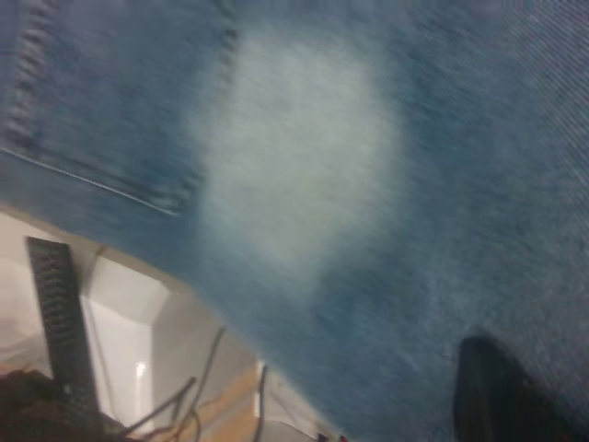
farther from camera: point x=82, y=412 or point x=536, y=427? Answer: point x=82, y=412
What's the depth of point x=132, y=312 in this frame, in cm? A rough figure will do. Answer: 104 cm
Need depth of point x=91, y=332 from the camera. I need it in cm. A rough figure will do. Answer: 112 cm
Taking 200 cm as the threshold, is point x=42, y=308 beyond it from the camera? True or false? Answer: false
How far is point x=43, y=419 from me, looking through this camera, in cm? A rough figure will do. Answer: 117 cm
